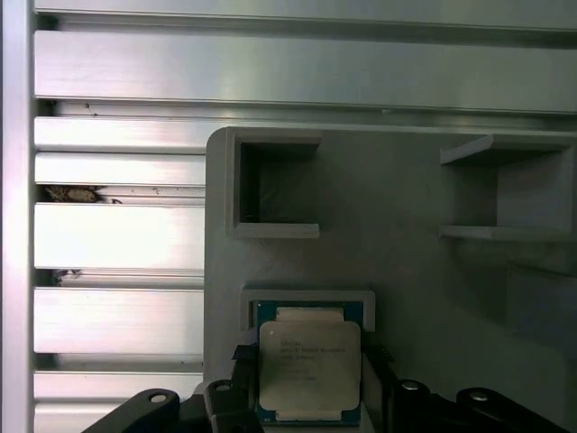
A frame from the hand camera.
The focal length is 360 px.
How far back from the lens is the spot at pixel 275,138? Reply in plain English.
Along the camera's viewing axis, the spot at pixel 275,138 is 125 mm out.
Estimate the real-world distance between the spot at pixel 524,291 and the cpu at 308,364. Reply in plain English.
The spot at pixel 524,291 and the cpu at 308,364 are 101 mm apart.
